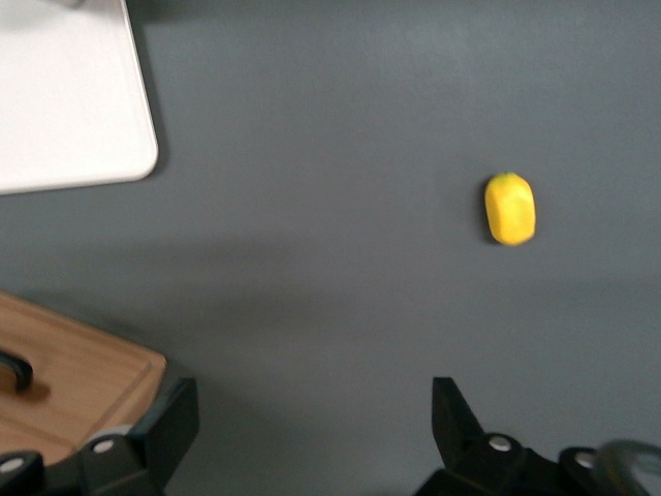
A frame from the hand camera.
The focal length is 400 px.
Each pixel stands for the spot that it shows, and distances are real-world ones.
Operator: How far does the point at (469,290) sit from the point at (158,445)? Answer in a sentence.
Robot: The distance of the point at (158,445) from the point at (469,290) is about 17.8 in.
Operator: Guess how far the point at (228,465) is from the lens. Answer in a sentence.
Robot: The distance from the camera to the point at (228,465) is 23.2 in.
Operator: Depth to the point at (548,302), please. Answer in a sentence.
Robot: The range from the camera to the point at (548,302) is 20.0 in.
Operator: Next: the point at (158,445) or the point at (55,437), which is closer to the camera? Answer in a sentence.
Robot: Between the point at (158,445) and the point at (55,437), the one closer to the camera is the point at (158,445).
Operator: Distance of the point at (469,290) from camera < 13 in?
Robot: No
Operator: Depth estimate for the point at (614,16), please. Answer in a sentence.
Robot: From where the picture was taken, the point at (614,16) is about 16.3 in away.
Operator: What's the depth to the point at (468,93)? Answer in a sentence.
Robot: The point at (468,93) has a depth from the camera of 17.2 in.
